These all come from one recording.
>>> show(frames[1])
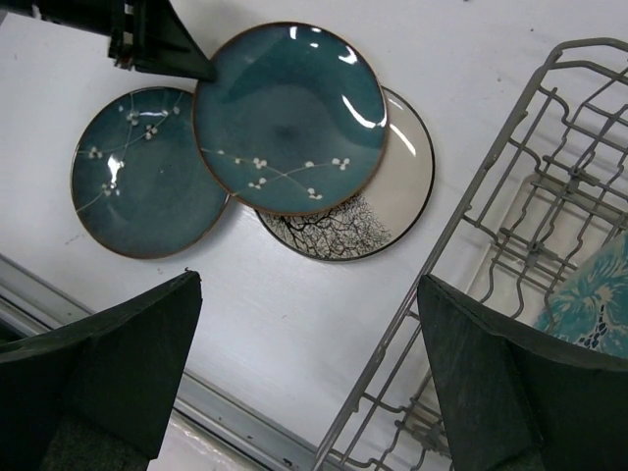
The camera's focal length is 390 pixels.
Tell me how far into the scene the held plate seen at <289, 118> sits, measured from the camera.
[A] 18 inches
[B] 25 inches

A

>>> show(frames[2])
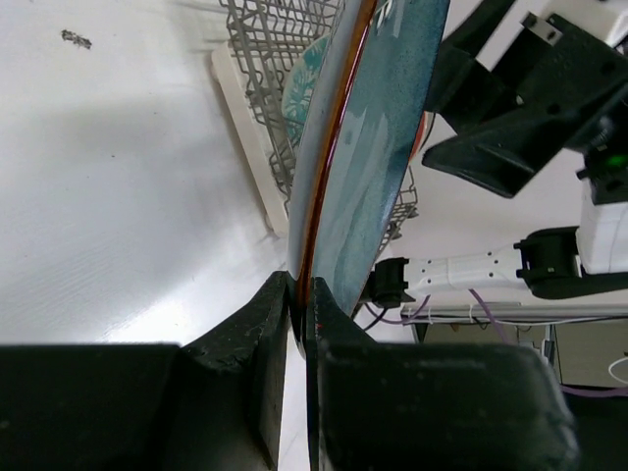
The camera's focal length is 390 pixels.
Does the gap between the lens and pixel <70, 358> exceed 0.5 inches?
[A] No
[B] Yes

B

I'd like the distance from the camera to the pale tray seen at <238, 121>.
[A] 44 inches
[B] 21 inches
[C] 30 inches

B

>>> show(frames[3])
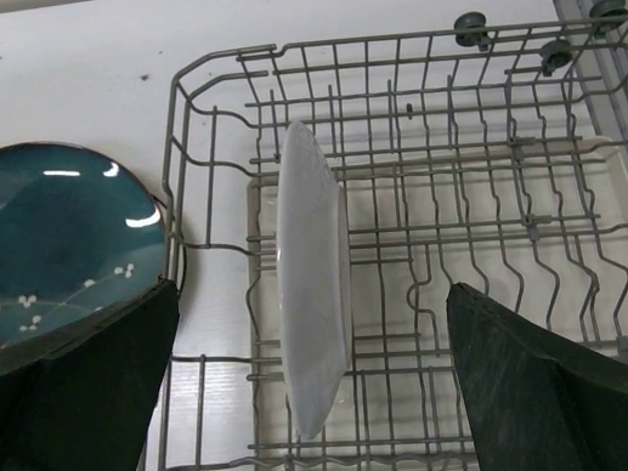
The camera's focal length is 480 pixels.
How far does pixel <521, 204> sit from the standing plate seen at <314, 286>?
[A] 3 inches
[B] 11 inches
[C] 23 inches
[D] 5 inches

B

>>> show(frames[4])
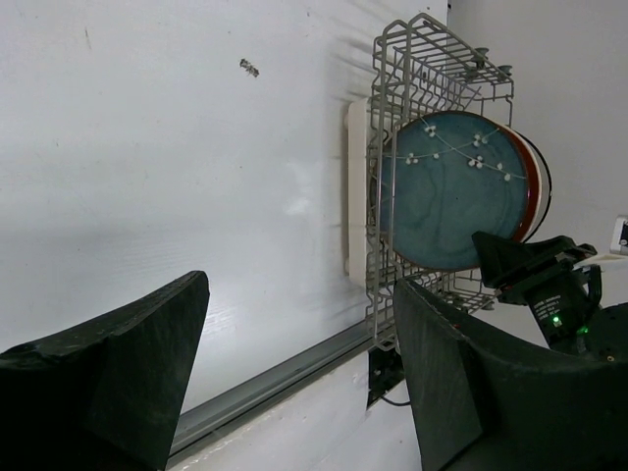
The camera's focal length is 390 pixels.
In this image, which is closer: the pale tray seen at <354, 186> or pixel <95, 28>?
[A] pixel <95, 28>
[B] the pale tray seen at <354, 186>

A

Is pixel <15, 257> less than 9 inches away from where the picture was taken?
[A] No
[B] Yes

A

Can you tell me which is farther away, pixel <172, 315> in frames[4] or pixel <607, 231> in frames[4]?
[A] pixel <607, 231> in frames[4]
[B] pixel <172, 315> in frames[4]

A

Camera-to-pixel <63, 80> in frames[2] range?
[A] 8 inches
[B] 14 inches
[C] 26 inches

B

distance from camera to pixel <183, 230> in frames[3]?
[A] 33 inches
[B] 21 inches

B

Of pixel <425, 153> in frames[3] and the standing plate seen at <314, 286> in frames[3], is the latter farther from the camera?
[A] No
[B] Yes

A

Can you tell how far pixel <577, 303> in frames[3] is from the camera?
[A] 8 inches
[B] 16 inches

B

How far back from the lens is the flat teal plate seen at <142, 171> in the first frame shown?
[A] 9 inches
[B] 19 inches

B

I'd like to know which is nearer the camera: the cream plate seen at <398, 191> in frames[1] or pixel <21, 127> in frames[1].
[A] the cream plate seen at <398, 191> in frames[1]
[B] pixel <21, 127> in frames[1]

A

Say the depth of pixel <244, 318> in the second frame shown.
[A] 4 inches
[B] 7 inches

A

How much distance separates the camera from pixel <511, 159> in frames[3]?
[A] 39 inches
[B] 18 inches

B

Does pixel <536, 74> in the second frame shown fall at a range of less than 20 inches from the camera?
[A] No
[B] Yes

B

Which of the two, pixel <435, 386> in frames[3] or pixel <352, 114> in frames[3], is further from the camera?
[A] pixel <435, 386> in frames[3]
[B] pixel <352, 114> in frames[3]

B

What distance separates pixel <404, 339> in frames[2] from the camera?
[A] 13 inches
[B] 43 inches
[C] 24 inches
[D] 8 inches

B

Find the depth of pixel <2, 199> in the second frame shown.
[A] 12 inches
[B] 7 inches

A

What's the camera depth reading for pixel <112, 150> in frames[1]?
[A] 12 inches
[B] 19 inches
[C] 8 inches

B

